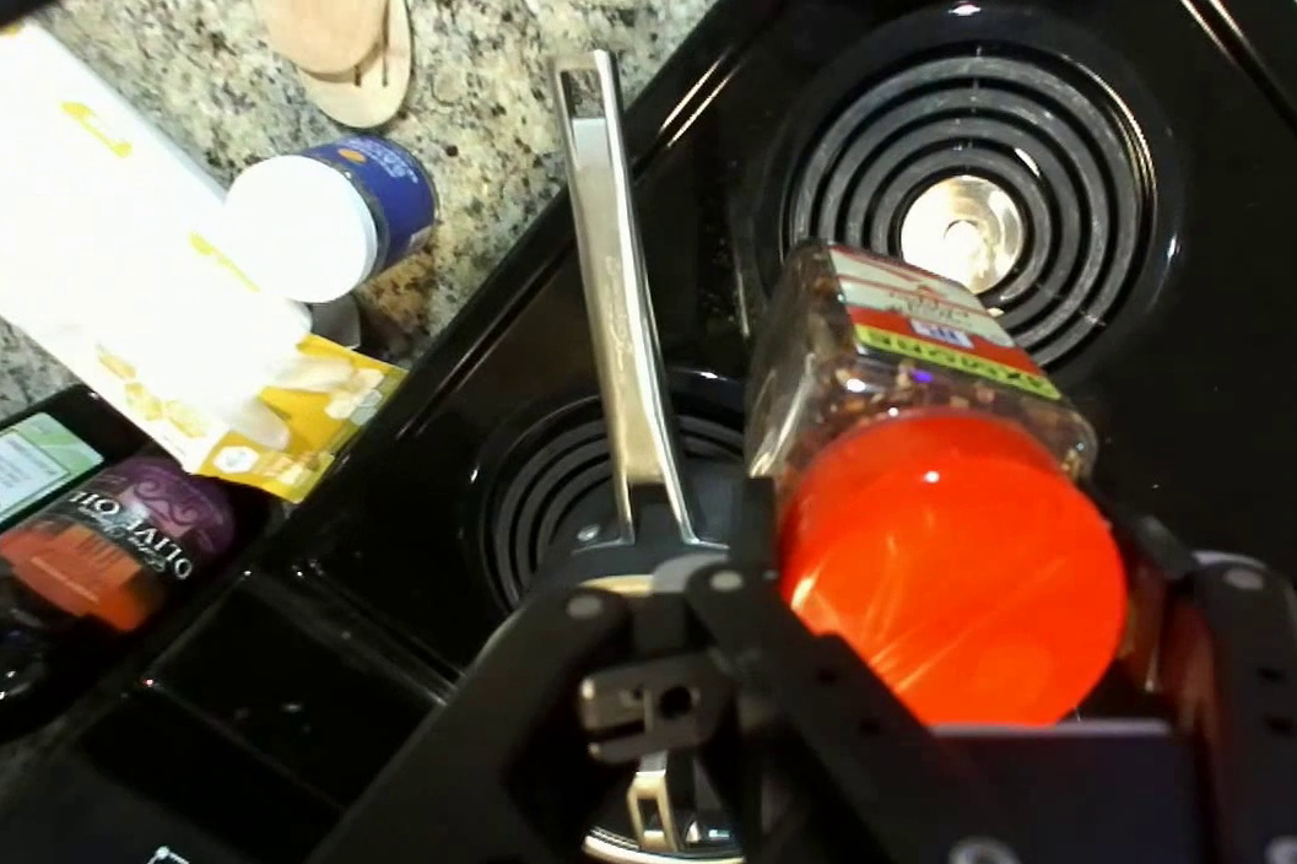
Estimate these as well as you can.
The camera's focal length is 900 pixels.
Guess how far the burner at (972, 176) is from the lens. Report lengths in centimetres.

That's 38.6 centimetres.

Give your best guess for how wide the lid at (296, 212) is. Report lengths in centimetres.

It measures about 6.7 centimetres.

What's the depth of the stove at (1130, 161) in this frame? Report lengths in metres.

Somewhere near 0.381 metres.

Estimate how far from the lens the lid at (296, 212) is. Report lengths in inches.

The depth is 15.6 inches.

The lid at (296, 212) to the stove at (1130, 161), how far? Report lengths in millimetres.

Straight line: 361 millimetres.

